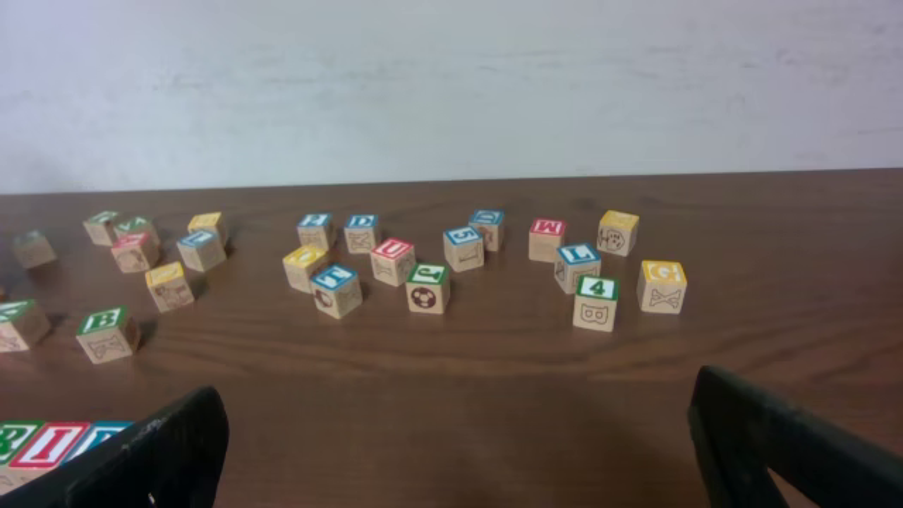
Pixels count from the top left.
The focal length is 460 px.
Quick check: fingertips to the cube @ (663, 277), along the approach axis, how far (meters)?
0.243
L/R offset to the cube @ (663, 277) from the tips (meters)? Count right as positive.
0.166
